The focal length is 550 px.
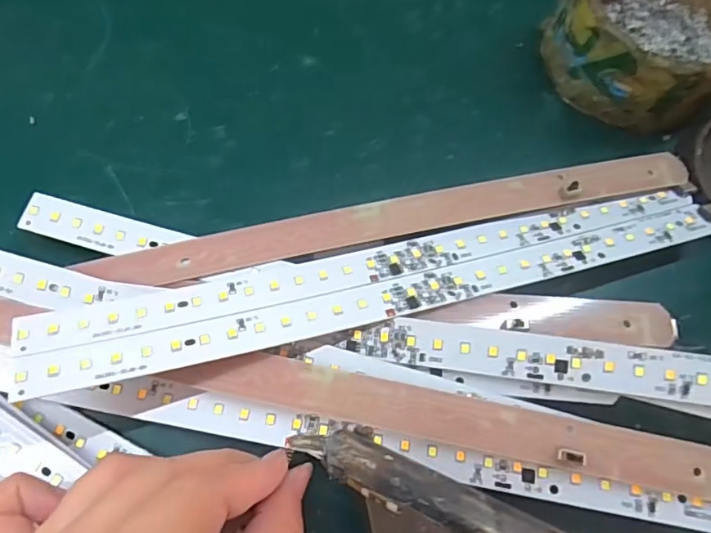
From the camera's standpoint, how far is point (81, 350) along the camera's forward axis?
18.4 centimetres

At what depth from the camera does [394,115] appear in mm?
271

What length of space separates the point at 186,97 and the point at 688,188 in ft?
0.777

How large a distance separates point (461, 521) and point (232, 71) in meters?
0.226

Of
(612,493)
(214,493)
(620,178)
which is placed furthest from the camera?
(620,178)

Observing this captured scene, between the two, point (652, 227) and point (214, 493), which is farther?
point (652, 227)

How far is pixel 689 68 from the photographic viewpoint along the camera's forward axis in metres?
0.240

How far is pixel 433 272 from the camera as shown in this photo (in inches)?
8.81

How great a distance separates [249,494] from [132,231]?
120mm

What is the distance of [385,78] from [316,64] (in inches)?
1.41

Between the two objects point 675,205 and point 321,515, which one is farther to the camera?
point 675,205

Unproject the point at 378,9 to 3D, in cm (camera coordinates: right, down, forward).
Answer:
(1.2, -13.5, 28.9)

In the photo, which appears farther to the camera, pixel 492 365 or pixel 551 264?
pixel 551 264

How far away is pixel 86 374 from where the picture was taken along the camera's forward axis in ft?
0.585

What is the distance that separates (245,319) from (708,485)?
6.65 inches

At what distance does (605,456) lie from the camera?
194 mm

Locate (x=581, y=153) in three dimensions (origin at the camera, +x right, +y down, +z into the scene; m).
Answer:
(0.108, -0.055, 0.273)

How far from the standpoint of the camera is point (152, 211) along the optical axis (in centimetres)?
24.2

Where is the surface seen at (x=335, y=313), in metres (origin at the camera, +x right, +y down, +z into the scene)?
(-0.008, 0.018, 0.207)

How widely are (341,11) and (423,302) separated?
0.167 metres

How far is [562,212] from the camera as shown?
0.250 metres

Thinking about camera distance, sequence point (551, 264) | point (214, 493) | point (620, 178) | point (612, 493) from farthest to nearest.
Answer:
point (620, 178), point (551, 264), point (612, 493), point (214, 493)

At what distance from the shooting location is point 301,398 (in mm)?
198
